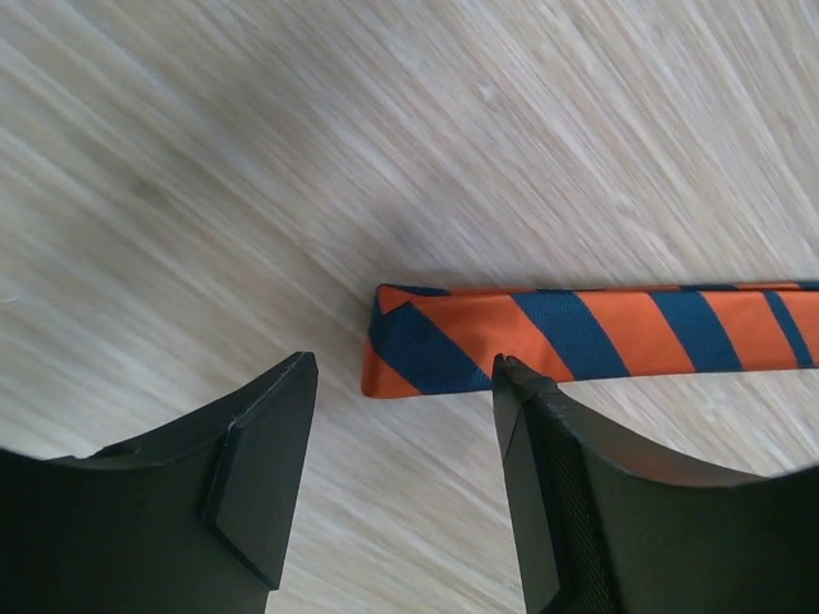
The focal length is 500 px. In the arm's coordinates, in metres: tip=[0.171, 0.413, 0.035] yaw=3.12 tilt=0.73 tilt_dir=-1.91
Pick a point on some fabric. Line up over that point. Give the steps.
Fabric: pixel (433, 339)
Where the gripper would land: (399, 363)
Offset right in the image ≈ 0.010 m
Offset up in the image ≈ 0.006 m
Image right, in the arm's axes = (cos(yaw), sin(yaw)) = (cos(3.12), sin(3.12)) = (-1.000, 0.022)
Image up, in the arm's axes = (-sin(yaw), cos(yaw)) = (-0.022, -1.000)
Move = offset right × image right + offset up × image up = 0.010 × (-1.000, 0.022) + 0.006 × (-0.022, -1.000) = (-0.010, -0.006) m
Goal = tip + move = (0.171, 0.413) + (-0.010, -0.006) = (0.161, 0.407) m
Distance to move = √((-0.010)² + (-0.006)²) = 0.012 m
Lined up before moving (within 0.02 m)? 0.012 < 0.02, so yes
